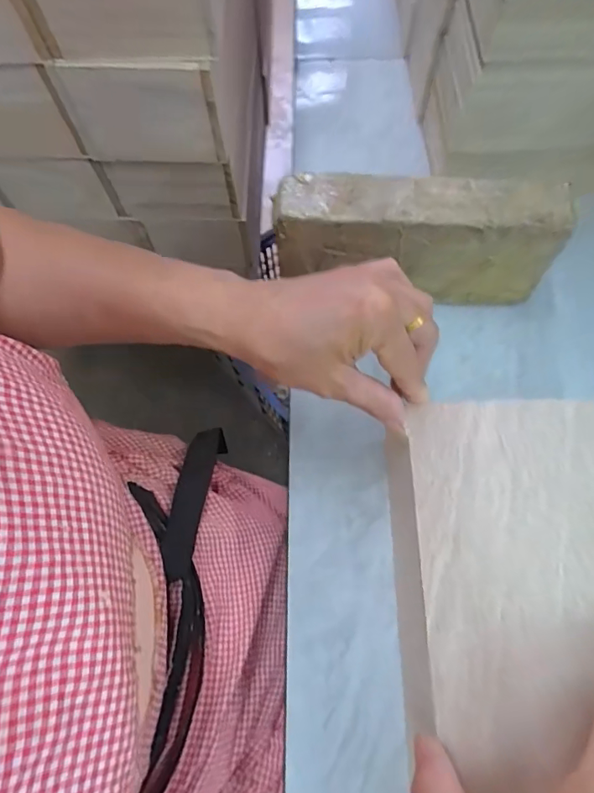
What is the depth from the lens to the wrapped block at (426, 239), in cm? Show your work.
Edge pixels: (272, 221), (572, 231)
Real size parallel to the image plane ≈ 23.9 cm
Apparent size = √((572 − 272)² + (231 − 221)²) = 300 px
Focal length ≈ 480 px
Distance from the camera = focal length × real size / apparent size = 480 × 23.9 / 300 = 38.2 cm
